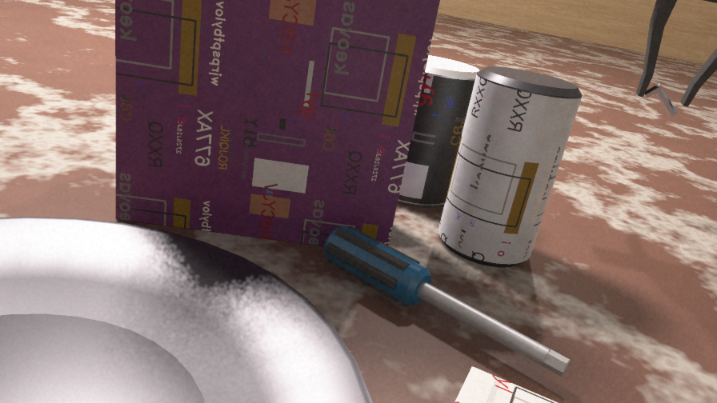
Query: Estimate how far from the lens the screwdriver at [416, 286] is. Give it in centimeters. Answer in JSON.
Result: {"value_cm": 30.0}
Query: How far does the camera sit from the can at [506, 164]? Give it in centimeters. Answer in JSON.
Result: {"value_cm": 34.3}
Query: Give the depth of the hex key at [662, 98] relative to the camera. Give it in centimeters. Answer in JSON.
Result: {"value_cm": 50.8}
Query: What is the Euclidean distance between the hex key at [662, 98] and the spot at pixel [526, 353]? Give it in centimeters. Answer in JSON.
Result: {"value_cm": 35.0}
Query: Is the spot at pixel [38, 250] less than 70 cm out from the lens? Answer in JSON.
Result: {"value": true}
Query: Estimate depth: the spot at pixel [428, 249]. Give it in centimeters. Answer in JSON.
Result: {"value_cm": 38.3}
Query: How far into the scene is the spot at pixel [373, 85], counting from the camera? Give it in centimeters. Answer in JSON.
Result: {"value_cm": 32.0}
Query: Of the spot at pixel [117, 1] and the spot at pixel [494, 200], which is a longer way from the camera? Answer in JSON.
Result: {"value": "spot at pixel [494, 200]"}
